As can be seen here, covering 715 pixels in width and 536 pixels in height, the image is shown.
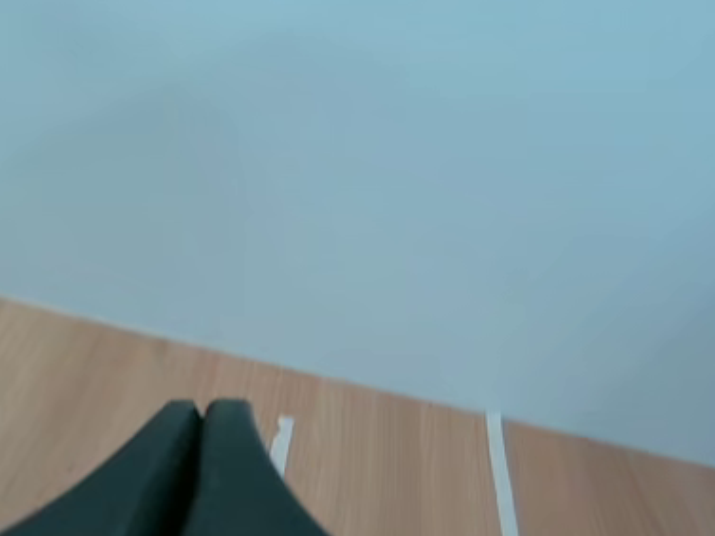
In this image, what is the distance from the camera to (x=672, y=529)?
1.818 ft

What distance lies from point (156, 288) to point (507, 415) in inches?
11.87

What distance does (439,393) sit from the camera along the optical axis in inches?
23.97

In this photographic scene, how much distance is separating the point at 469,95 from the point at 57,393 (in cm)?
35.5

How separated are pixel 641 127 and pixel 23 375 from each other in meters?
0.46

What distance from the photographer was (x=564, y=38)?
0.45 meters

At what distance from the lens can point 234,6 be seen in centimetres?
45.0

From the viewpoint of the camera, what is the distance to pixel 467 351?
0.58m

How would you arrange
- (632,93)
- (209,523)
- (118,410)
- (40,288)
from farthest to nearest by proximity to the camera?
(40,288)
(118,410)
(632,93)
(209,523)

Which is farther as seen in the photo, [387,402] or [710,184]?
[387,402]

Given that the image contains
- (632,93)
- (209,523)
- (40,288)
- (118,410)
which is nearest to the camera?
(209,523)

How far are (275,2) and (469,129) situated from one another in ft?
0.49

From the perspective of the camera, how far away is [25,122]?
1.642 feet

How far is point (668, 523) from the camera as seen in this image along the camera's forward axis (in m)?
0.56

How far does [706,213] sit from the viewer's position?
1.679 ft

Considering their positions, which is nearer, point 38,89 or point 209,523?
point 209,523

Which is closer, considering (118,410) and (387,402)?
(118,410)

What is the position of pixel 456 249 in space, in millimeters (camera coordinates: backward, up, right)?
(-537, 14, 70)

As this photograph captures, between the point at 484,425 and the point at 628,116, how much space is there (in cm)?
26.5

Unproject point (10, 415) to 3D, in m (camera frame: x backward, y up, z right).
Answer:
(-0.492, -0.102, -0.239)

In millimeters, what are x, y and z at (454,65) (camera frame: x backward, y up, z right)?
(-464, 128, 60)

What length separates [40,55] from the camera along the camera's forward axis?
0.47 meters

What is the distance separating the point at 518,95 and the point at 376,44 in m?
0.10
